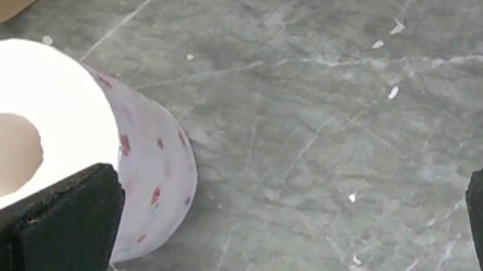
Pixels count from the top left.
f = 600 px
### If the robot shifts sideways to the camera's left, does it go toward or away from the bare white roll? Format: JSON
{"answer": "toward"}

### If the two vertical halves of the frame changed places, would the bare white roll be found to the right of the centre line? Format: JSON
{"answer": "yes"}

